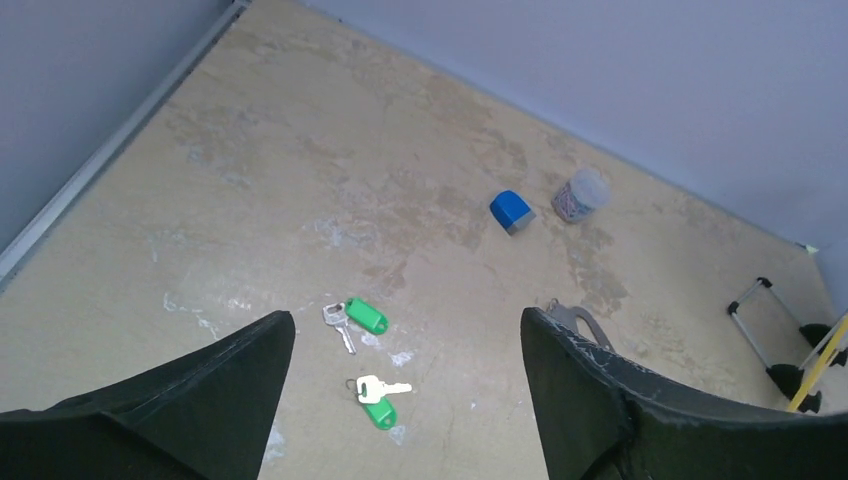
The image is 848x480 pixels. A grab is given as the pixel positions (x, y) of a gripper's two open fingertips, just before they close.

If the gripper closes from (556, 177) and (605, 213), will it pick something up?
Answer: Yes

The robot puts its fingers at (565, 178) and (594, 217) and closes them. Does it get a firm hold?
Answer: Yes

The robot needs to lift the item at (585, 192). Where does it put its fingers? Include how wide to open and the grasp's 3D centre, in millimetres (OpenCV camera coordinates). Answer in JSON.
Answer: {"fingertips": [[561, 178], [598, 218]], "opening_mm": 77, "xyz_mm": [210, -64, 603]}

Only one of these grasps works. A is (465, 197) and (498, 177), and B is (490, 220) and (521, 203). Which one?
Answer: B

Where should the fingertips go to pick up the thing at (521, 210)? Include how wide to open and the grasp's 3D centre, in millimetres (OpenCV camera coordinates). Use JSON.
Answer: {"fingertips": [[485, 195], [520, 239]], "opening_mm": 74, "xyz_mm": [95, -36, 562]}

